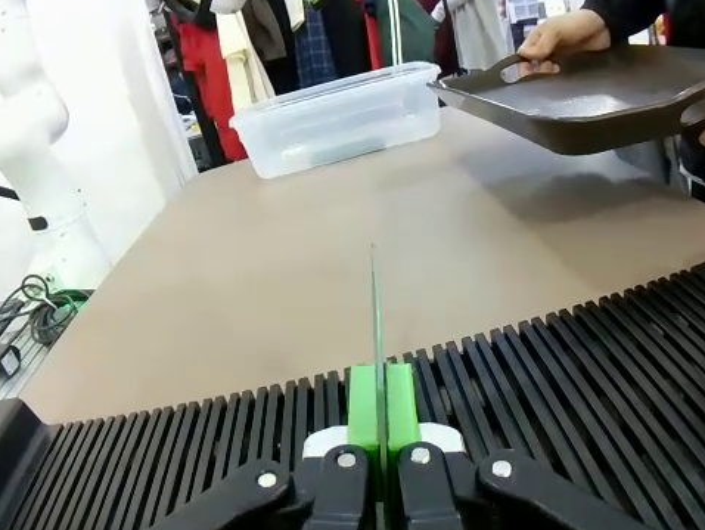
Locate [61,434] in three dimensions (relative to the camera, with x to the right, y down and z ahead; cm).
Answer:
(-17.3, 10.1, 27.4)

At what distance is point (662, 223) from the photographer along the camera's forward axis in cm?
36.3

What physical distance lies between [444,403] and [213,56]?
6.645 ft

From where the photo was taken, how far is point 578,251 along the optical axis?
0.363 m

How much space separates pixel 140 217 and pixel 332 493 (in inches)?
80.56

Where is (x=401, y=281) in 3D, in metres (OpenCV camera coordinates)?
(0.037, 0.012, 0.395)

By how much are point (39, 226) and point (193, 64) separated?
4.489 ft

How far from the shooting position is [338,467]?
0.107 metres

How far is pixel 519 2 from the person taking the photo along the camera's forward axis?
296.81 inches

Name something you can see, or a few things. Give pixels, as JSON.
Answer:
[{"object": "PCB", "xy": [378, 324]}]

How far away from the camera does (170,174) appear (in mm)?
2098

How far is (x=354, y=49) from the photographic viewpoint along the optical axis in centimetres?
180.9

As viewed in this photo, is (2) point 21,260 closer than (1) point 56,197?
No

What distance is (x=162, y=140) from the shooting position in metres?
2.069

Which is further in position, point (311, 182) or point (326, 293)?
point (311, 182)

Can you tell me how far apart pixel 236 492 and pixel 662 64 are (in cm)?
59.8

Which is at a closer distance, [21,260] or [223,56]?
[21,260]

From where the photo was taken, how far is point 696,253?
0.313 m
